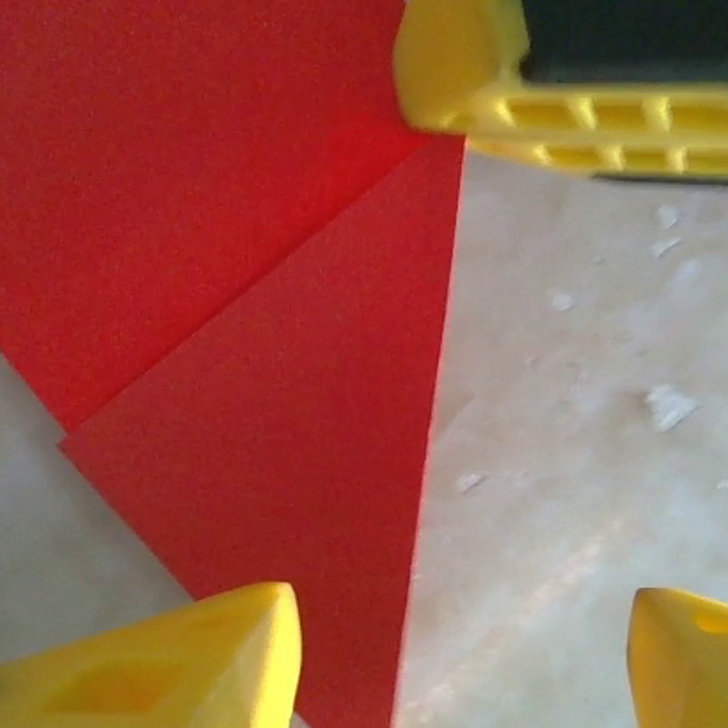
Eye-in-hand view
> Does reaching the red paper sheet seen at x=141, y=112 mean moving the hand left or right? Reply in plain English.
The red paper sheet seen at x=141, y=112 is positioned to the gripper's left.
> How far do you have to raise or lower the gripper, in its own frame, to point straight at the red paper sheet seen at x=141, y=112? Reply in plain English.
For the arm to point straight at the red paper sheet seen at x=141, y=112, its up/down shift in the tool frame is 5.7 cm up.
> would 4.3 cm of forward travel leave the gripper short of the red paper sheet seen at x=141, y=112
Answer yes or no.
yes
